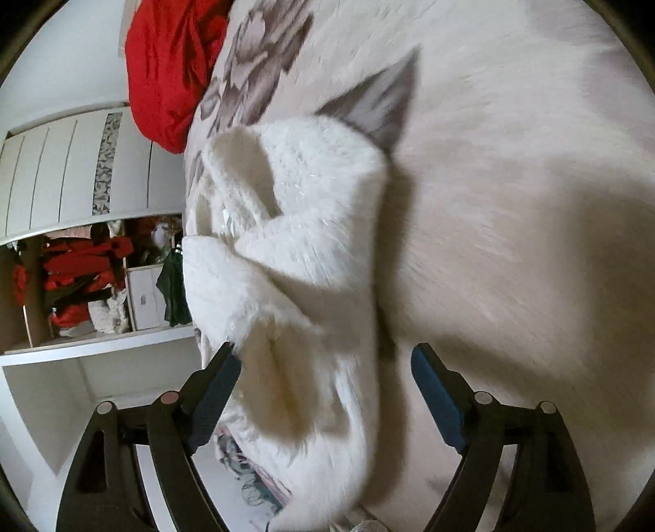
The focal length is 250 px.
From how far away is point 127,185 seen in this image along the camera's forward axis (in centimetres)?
121.2

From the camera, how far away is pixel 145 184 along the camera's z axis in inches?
50.78

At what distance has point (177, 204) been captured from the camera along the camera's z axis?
4.674 ft

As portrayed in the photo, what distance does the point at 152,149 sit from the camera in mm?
1298

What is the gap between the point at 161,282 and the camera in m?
0.803

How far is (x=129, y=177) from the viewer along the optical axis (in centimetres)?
121.8
